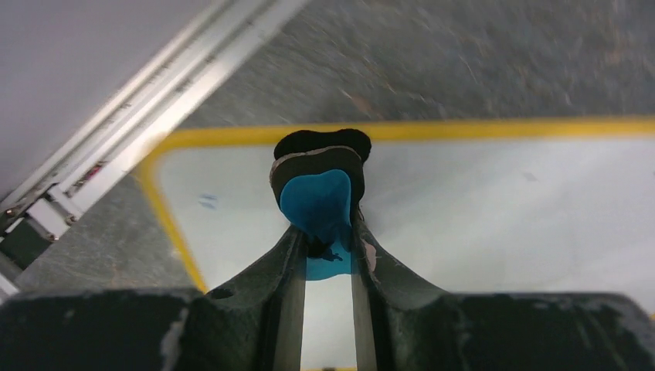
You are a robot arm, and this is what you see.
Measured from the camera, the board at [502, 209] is 342 mm away.
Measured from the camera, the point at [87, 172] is 341 mm away.
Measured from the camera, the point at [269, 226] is 333 mm away.
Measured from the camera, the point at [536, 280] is 350 mm away.
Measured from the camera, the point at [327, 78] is 323 mm away.
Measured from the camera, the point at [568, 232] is 347 mm away.
